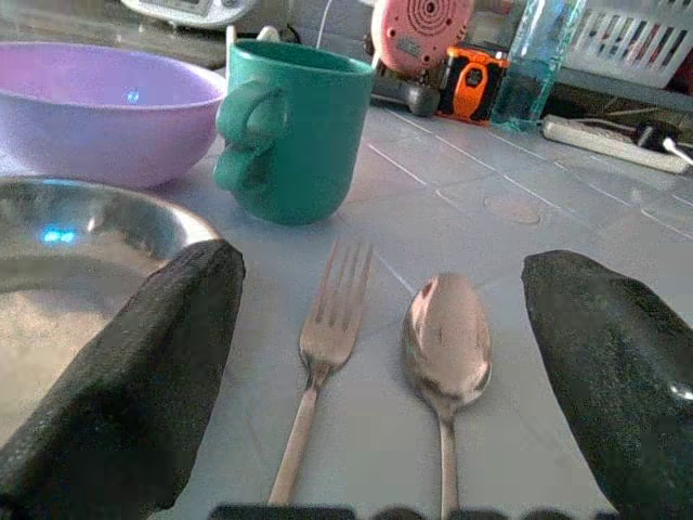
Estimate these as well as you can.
Looking at the surface at (262,309) and the surface at (226,431), what sits nearer the lens is the surface at (226,431).
The fork at (326,337) appears at a camera distance of 7 inches.
The surface at (500,473) appears at a camera distance of 6 inches.
